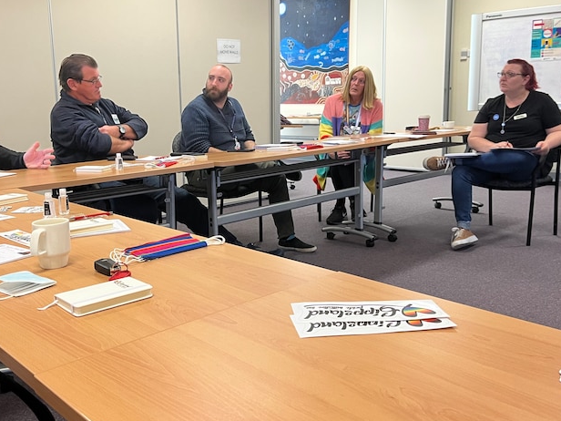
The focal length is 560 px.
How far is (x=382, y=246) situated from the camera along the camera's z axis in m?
3.97

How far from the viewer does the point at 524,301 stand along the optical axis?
9.53ft

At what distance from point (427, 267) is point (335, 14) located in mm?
6043

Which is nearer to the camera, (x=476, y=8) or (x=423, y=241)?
(x=423, y=241)

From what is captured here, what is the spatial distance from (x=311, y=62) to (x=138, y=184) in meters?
6.80

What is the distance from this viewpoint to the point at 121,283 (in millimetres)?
1097

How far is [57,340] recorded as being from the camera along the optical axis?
87cm

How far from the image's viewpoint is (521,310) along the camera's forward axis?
278cm

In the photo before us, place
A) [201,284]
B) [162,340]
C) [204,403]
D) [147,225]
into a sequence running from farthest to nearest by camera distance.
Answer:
[147,225]
[201,284]
[162,340]
[204,403]

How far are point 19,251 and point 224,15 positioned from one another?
4163mm

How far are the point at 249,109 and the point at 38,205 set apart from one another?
143 inches

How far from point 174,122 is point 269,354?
419 cm

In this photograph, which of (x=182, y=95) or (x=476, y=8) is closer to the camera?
(x=182, y=95)

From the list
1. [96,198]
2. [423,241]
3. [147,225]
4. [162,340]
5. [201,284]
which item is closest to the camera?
[162,340]

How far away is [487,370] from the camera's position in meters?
0.78

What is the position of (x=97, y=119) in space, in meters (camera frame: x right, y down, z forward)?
(-1.08, -0.54, 3.20)

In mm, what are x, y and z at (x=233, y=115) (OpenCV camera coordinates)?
(-338, -683, 3952)

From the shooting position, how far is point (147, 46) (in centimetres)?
451

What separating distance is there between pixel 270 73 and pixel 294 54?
419 cm

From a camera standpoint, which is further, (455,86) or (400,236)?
(455,86)

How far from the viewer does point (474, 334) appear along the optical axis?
0.90 meters

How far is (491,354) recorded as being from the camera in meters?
0.83

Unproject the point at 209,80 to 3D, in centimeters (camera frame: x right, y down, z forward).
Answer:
(-49, -89, 377)
